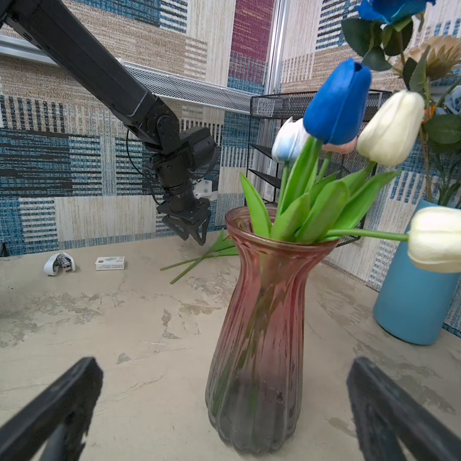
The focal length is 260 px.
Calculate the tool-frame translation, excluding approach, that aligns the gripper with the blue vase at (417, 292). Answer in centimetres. right: 30.7, then down: 18.1
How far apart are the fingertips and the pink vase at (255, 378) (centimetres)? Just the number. 16.8
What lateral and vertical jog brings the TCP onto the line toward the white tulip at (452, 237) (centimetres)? right: 12.7, then up: 1.9
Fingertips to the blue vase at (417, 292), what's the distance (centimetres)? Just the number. 43.9
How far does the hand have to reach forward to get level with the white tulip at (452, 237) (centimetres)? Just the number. 6.1
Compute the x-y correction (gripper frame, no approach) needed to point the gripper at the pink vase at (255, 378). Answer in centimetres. right: 3.1, then down: 13.7
